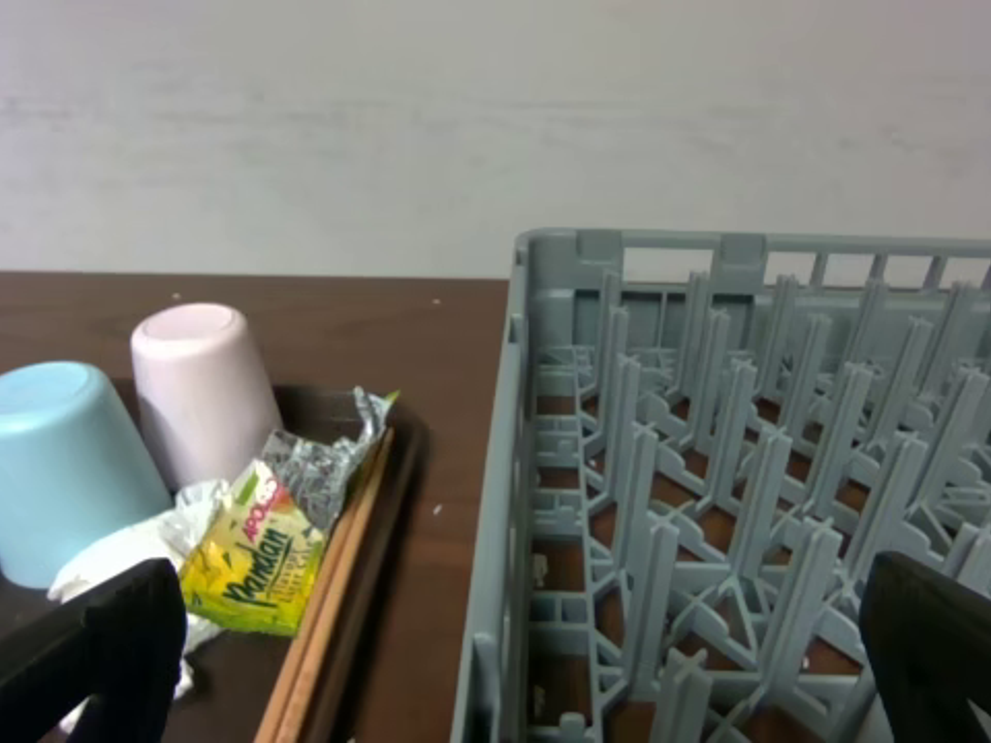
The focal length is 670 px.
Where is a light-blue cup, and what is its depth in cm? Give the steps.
Position in the image: (67, 481)
Opposite edges: (4, 375), (91, 542)
Apparent size = √((91 - 4)² + (542 - 375)²) = 188 px
Physical size ≈ 8.3 cm
Distance = focal length × physical size / apparent size = 670 × 8.3 / 188 = 29.6 cm
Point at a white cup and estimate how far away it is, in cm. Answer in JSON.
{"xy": [209, 415], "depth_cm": 33.6}
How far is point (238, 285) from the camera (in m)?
0.597
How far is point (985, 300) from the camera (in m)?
0.405
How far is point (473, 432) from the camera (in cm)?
41.5
